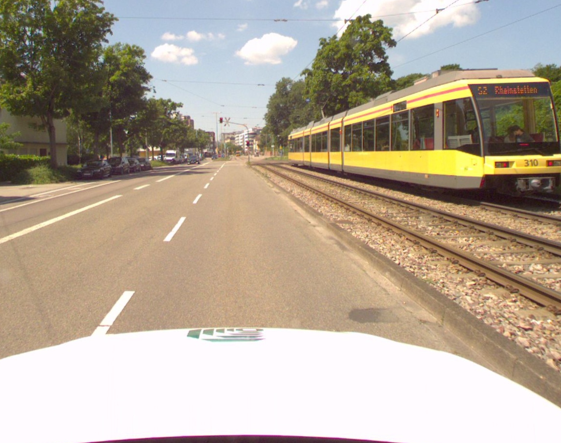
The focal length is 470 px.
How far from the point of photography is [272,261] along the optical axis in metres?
6.64

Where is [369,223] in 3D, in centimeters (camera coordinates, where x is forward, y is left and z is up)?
(1006, -175, 0)

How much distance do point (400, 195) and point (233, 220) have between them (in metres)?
7.08

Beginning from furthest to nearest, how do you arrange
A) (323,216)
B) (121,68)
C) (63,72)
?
(121,68)
(63,72)
(323,216)

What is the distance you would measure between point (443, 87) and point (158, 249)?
8993mm

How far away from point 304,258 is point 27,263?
12.9 feet

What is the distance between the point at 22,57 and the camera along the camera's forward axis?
31.7m

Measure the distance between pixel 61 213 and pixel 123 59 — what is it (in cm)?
3352

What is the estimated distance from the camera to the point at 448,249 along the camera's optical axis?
6.94 metres

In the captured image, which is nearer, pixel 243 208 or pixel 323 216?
pixel 323 216

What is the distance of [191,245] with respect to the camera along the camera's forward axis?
774 cm

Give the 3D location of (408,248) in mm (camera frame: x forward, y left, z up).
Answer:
(7582, -1882, -357)

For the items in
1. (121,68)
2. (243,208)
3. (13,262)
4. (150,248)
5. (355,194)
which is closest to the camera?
(13,262)

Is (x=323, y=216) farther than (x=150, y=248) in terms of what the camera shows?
Yes

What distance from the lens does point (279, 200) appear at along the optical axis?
14866 mm

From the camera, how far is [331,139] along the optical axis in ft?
87.6

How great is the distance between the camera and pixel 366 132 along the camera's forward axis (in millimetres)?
19790

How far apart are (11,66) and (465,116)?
1092 inches

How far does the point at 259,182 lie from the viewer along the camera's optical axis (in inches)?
922

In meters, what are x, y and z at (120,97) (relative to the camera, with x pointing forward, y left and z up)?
(42.00, 15.38, 11.59)

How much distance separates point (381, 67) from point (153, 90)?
2701 cm

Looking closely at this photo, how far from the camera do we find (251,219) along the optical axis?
10719 millimetres

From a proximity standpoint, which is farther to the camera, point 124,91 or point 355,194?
point 124,91
